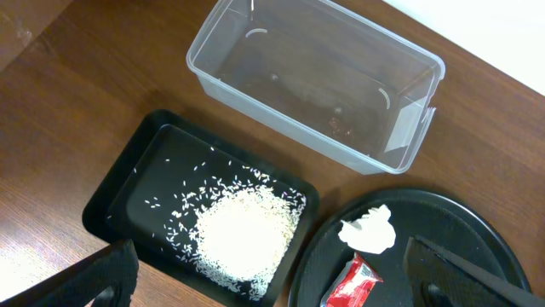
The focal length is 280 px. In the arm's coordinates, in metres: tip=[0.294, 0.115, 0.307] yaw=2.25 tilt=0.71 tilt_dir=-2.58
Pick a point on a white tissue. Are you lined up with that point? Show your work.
White tissue: pixel (368, 234)
Going straight down, the gripper lands at: (251, 230)
Error right in the image ≈ 0.161 m
Error up in the image ≈ -0.005 m
Image right, in the arm's axes = (cos(yaw), sin(yaw)) = (cos(2.25), sin(2.25)) = (-0.628, 0.778)
Image up, in the arm's axes = (-sin(yaw), cos(yaw)) = (-0.778, -0.628)
Move = error right × image right + error up × image up = 0.161 × (-0.628, 0.778) + (-0.005) × (-0.778, -0.628) = (-0.097, 0.128) m
New position = tip + move = (0.294, 0.115) + (-0.097, 0.128) = (0.197, 0.243) m
Distance to move = √((-0.097)² + 0.128²) = 0.161 m
Lined up (within 0.02 m)? 0.161 ≥ 0.02, so no
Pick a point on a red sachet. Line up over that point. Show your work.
Red sachet: pixel (349, 291)
Going straight down, the gripper lands at: (251, 230)
Error right in the image ≈ 0.139 m
Error up in the image ≈ -0.083 m
Image right, in the arm's axes = (cos(yaw), sin(yaw)) = (cos(2.25), sin(2.25)) = (-0.628, 0.778)
Image up, in the arm's axes = (-sin(yaw), cos(yaw)) = (-0.778, -0.628)
Move = error right × image right + error up × image up = 0.139 × (-0.628, 0.778) + (-0.083) × (-0.778, -0.628) = (-0.023, 0.160) m
New position = tip + move = (0.294, 0.115) + (-0.023, 0.160) = (0.271, 0.275) m
Distance to move = √((-0.023)² + 0.160²) = 0.162 m
Lined up already (within 0.02 m)? 0.162 ≥ 0.02, so no
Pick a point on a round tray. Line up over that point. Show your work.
Round tray: pixel (432, 217)
Going straight down, the gripper lands at: (251, 230)
Error right in the image ≈ 0.283 m
Error up in the image ≈ 0.020 m
Image right, in the arm's axes = (cos(yaw), sin(yaw)) = (cos(2.25), sin(2.25)) = (-0.628, 0.778)
Image up, in the arm's axes = (-sin(yaw), cos(yaw)) = (-0.778, -0.628)
Move = error right × image right + error up × image up = 0.283 × (-0.628, 0.778) + 0.020 × (-0.778, -0.628) = (-0.193, 0.208) m
New position = tip + move = (0.294, 0.115) + (-0.193, 0.208) = (0.101, 0.323) m
Distance to move = √((-0.193)² + 0.208²) = 0.284 m
Lined up already (within 0.02 m)? 0.284 ≥ 0.02, so no
